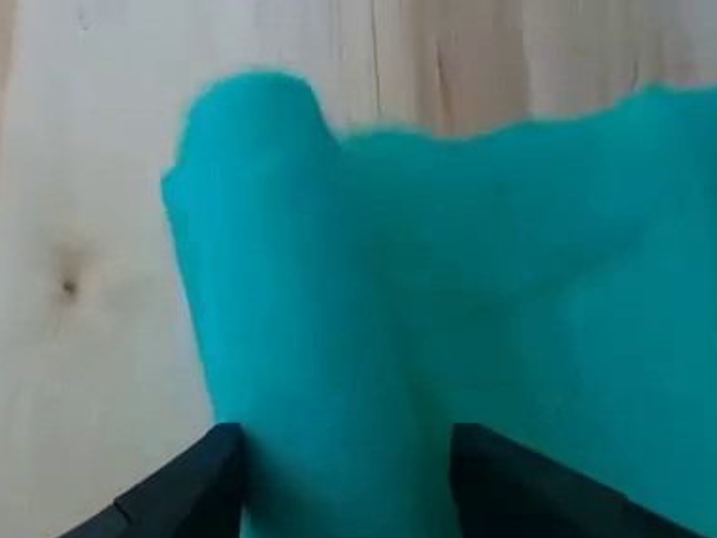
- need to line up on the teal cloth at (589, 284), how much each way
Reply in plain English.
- For a straight-on approach to the teal cloth at (589, 284), shift the end effector 60 mm to the right and 21 mm up.
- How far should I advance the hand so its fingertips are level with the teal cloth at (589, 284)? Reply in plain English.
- The fingertips would draw level with the teal cloth at (589, 284) after a forward move of 39 mm.
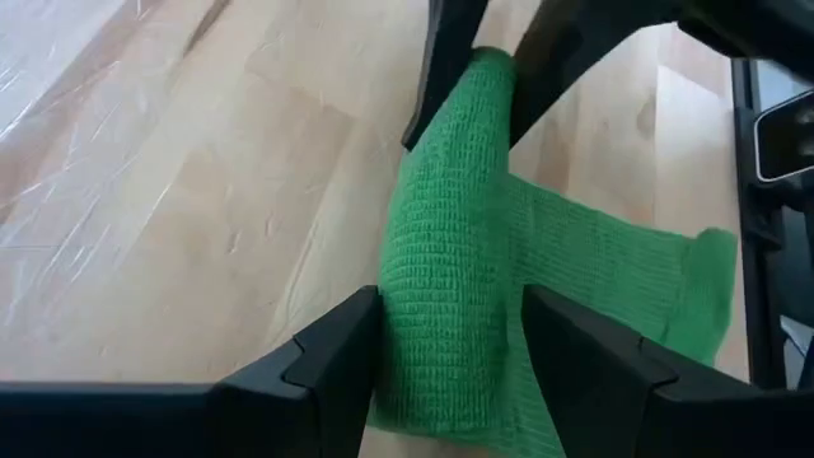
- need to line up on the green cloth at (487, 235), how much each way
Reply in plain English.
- For a straight-on approach to the green cloth at (487, 235), shift the end effector 10 mm to the right and 18 mm up.
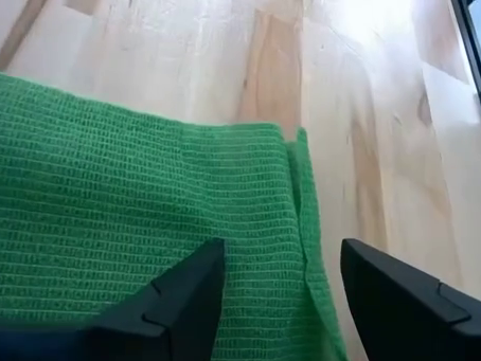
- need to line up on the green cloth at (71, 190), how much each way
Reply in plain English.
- For a straight-on approach to the green cloth at (71, 190), shift the end effector 59 mm to the left and 24 mm up.
